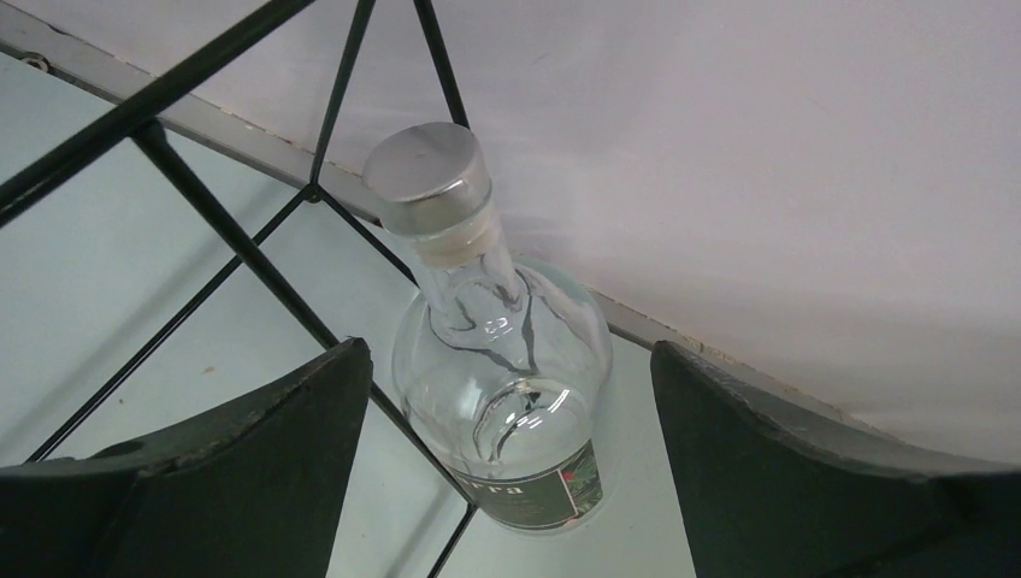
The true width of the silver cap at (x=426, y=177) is 1.1 in.
